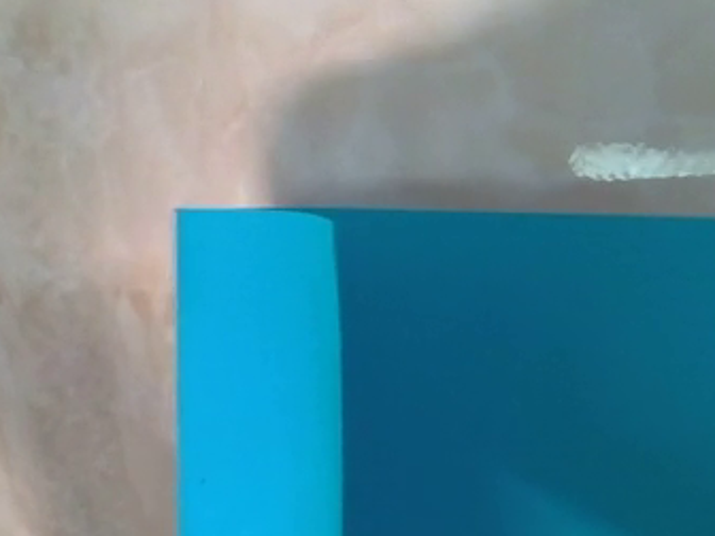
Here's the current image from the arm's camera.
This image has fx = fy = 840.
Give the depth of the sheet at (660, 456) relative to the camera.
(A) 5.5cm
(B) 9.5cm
(B)
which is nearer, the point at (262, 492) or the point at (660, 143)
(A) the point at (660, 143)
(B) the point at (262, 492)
(A)
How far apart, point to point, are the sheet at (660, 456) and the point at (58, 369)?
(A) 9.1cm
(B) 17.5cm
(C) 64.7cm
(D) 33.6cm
(B)
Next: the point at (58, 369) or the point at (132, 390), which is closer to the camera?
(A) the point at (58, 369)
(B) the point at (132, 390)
(B)
